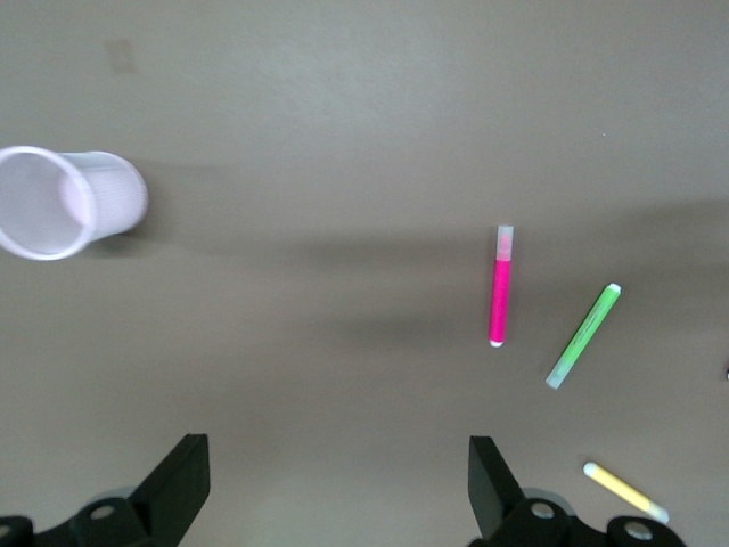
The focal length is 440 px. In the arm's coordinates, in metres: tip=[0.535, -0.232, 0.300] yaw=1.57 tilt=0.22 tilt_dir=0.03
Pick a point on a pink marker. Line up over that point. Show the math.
Pink marker: pixel (502, 268)
Where the gripper would land: (355, 249)
Error right in the image ≈ 0.152 m
Error up in the image ≈ -0.021 m
Image right, in the arm's axes = (cos(yaw), sin(yaw)) = (cos(1.57), sin(1.57)) = (0.001, 1.000)
Image up, in the arm's axes = (-sin(yaw), cos(yaw)) = (-1.000, 0.001)
Move = error right × image right + error up × image up = 0.152 × (0.001, 1.000) + (-0.021) × (-1.000, 0.001) = (0.021, 0.152) m
Goal = tip + move = (0.535, -0.232) + (0.021, 0.152) = (0.556, -0.080) m
Length of the move = √(0.021² + 0.152²) = 0.153 m
Lined up to begin with (within 0.02 m)? 0.153 ≥ 0.02, so no
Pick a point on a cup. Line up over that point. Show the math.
Cup: pixel (64, 202)
Where the gripper would land: (355, 249)
Error right in the image ≈ -0.289 m
Error up in the image ≈ 0.055 m
Image right, in the arm's axes = (cos(yaw), sin(yaw)) = (cos(1.57), sin(1.57)) = (0.001, 1.000)
Image up, in the arm's axes = (-sin(yaw), cos(yaw)) = (-1.000, 0.001)
Move = error right × image right + error up × image up = -0.289 × (0.001, 1.000) + 0.055 × (-1.000, 0.001) = (-0.055, -0.289) m
Goal = tip + move = (0.535, -0.232) + (-0.055, -0.289) = (0.480, -0.521) m
Length of the move = √((-0.055)² + (-0.289)²) = 0.294 m
Lined up to begin with (within 0.02 m)? 0.294 ≥ 0.02, so no
